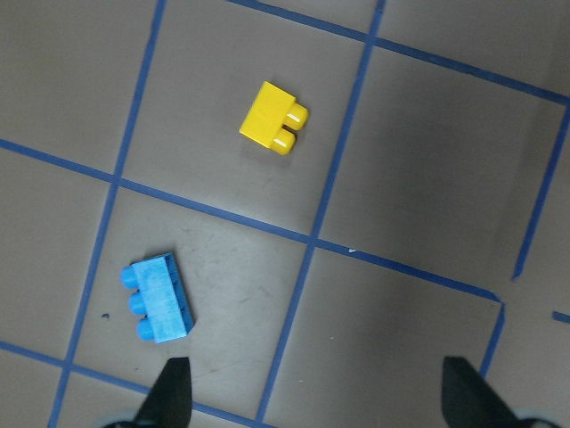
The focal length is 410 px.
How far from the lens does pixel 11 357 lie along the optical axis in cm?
50.0

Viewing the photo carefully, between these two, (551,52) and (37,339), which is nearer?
(551,52)

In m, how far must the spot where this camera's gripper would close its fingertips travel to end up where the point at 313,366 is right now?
0.359

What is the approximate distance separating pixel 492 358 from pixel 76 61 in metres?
0.601

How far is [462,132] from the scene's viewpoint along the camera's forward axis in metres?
0.475

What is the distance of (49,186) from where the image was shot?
1.594 feet

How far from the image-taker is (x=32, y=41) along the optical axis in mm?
475

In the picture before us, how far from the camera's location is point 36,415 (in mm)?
505

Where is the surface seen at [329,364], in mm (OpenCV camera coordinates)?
(51, 178, 497)

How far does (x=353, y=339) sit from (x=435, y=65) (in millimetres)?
332

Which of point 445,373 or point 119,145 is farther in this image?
point 119,145

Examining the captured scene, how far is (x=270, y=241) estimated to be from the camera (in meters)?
0.487

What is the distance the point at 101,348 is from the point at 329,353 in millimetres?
274

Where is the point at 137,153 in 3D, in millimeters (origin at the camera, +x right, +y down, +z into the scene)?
(-175, -72, 482)

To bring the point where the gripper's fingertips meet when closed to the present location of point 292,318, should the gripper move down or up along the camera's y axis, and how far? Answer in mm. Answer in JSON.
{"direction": "down", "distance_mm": 66}

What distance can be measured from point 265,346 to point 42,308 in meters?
0.273

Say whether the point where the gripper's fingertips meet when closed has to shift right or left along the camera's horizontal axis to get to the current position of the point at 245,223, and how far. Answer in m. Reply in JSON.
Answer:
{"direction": "left", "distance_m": 0.062}

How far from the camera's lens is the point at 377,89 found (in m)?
0.473

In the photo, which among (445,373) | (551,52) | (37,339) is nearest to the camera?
(445,373)

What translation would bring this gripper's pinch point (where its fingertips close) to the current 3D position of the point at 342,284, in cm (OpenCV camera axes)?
(5.3, 2.4, 33.0)

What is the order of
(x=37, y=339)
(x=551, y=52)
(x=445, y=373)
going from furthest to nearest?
(x=37, y=339), (x=551, y=52), (x=445, y=373)

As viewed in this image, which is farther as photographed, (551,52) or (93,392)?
(93,392)

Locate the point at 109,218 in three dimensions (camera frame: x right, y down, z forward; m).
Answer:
(-0.209, 0.004, 0.488)

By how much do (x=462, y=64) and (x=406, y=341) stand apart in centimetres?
32.9

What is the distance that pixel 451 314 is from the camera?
0.491 m

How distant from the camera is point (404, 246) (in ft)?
1.594

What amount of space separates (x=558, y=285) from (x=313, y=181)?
0.316m
